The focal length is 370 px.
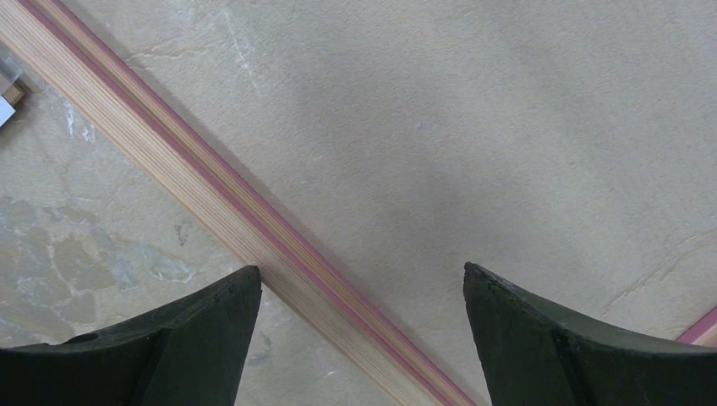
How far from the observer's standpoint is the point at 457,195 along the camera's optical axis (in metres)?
0.170

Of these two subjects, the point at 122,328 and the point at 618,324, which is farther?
the point at 618,324

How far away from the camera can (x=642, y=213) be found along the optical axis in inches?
6.88

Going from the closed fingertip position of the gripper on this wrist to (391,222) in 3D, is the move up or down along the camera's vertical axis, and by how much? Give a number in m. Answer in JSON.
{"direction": "up", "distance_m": 0.019}

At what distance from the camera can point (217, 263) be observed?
0.171 m

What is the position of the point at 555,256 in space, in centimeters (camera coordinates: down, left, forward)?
(2.4, -9.2, 17.7)

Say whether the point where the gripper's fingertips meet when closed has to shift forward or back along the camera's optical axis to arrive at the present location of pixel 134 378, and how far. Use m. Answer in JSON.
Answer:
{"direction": "back", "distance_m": 0.081}

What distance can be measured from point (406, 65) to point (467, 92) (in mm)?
29

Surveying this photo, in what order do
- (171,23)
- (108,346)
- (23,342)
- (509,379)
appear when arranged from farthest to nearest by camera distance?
(23,342)
(171,23)
(509,379)
(108,346)

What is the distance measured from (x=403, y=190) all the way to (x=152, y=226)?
116 mm

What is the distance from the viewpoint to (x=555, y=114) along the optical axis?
0.540ft

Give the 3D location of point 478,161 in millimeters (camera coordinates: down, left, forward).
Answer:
(-21, -52, 167)

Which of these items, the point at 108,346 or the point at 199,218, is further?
the point at 199,218

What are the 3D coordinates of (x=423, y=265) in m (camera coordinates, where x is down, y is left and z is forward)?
(0.027, -0.028, 0.175)

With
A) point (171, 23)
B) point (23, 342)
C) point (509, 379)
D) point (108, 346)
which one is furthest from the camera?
point (23, 342)

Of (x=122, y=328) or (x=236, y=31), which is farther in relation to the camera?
(x=236, y=31)

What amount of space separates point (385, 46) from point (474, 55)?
0.039 m

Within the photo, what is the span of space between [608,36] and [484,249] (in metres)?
0.108

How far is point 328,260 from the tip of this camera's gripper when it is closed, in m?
0.029

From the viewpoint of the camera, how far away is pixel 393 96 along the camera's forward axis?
0.526 feet

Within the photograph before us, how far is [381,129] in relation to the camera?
0.534 ft

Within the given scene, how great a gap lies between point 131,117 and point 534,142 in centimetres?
17.8

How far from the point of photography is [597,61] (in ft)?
0.528

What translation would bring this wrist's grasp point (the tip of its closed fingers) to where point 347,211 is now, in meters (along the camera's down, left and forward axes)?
(-0.024, 0.006, 0.021)

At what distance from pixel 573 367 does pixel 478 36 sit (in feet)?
0.448

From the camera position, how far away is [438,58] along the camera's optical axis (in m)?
0.158

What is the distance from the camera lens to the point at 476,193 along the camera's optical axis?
0.170m
